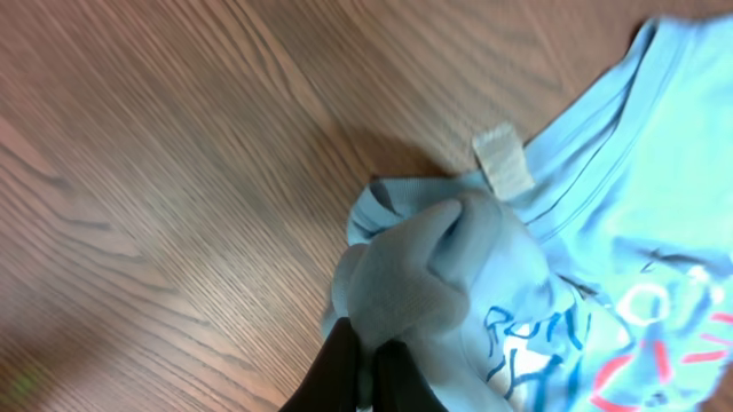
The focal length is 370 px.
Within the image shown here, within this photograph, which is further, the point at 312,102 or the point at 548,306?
the point at 548,306

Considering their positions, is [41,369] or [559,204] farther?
[41,369]

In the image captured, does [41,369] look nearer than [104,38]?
No

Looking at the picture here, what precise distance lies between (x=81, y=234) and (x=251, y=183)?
121mm

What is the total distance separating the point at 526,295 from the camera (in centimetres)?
24.0

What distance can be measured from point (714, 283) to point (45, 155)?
0.449 meters

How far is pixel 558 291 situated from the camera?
0.816ft

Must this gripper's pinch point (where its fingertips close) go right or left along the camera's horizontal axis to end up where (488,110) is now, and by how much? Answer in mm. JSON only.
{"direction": "right", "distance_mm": 75}

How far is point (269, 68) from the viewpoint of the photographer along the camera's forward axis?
8.61 inches

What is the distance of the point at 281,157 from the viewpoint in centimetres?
23.4

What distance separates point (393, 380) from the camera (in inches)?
2.49

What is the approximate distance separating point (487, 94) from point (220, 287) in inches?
8.57

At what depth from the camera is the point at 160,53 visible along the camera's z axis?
0.215 meters

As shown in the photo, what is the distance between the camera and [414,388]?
0.200 feet

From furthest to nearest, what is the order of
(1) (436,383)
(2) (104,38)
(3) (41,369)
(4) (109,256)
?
(3) (41,369) > (4) (109,256) > (2) (104,38) > (1) (436,383)

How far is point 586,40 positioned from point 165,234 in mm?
290

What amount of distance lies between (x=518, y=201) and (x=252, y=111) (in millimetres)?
177

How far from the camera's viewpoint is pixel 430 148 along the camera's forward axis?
0.234 m

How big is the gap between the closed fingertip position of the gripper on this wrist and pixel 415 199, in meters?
0.155

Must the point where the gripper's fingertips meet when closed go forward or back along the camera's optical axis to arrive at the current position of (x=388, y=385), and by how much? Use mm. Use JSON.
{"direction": "back", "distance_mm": 33}

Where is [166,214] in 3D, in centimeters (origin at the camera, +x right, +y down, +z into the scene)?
(-13.2, 0.5, 24.3)

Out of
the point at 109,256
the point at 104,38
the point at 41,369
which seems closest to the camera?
the point at 104,38

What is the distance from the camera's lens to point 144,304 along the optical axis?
0.858 ft

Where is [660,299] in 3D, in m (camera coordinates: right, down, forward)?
(0.204, 0.064, 0.257)

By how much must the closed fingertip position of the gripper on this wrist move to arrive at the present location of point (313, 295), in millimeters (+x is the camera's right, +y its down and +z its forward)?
(-37, 29, 167)

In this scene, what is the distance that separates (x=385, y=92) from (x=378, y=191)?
6.2cm

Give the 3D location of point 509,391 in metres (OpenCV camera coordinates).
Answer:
(0.105, 0.137, 0.274)
